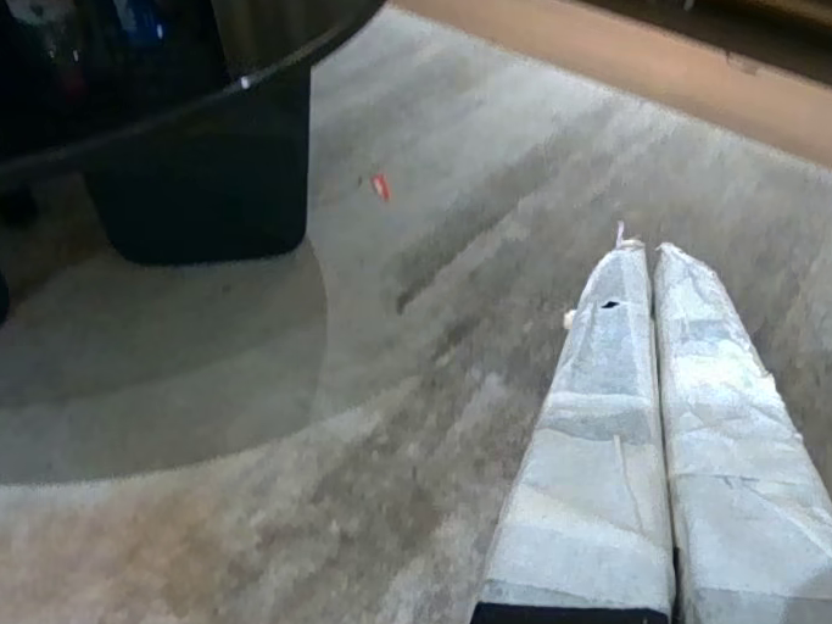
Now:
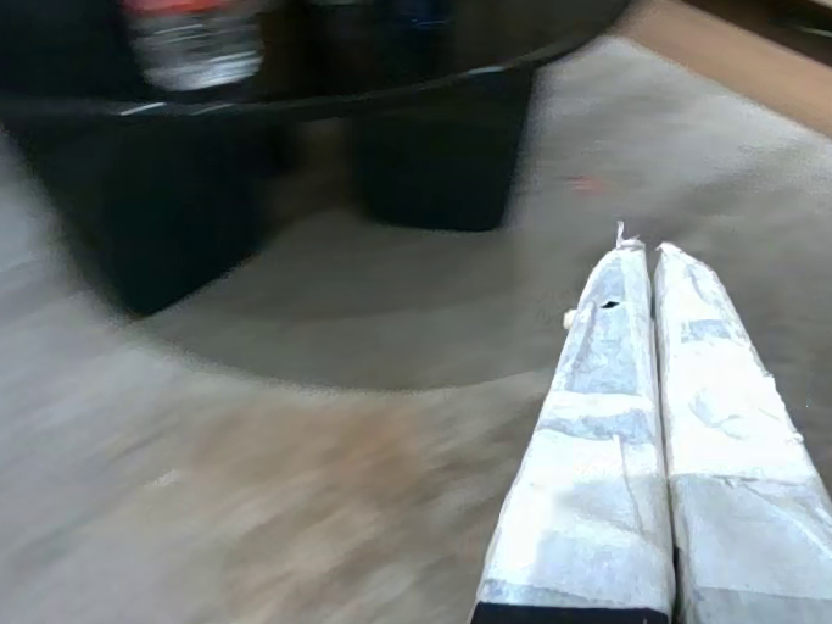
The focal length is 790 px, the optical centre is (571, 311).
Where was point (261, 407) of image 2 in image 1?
[25, 518]
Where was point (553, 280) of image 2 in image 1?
[364, 300]
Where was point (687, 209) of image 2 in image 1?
[503, 193]
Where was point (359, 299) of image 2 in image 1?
[135, 361]
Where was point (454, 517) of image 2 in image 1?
[278, 600]
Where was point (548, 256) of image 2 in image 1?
[352, 272]
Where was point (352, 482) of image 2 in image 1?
[152, 585]
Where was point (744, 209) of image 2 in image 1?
[557, 185]
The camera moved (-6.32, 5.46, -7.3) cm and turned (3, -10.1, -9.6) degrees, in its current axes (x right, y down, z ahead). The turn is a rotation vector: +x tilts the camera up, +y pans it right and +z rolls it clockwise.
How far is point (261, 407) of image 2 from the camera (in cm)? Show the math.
Match in image 1: (25, 518)
Lens distortion: small
Corrected for the turn = (25, 518) rotated by (-3, 10.1, 9.6) degrees = (178, 464)
Disparity in x = 178 - 261 = -83 px
Pixels from centre = 178 - 571 = -393 px
Depth = (focal length * move right - pixels from centre * move ahead) / disparity = (790 * (-6.32) - (-393) * (-7.3)) / (-83) = (-4992.8 - 2868.9) / (-83) = -7861.7 / (-83) = 94.7 cm
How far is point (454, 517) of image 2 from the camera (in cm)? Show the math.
Match in image 1: (278, 600)
Lens distortion: small
Corrected for the turn = (278, 600) rotated by (-3, 10.1, 9.6) degrees = (379, 591)
Disparity in x = 379 - 454 = -75 px
Pixels from centre = 379 - 571 = -192 px
Depth = (focal length * move right - pixels from centre * move ahead) / disparity = (790 * (-6.32) - (-192) * (-7.3)) / (-75) = (-4992.8 - 1401.6) / (-75) = -6394.4 / (-75) = 85.3 cm
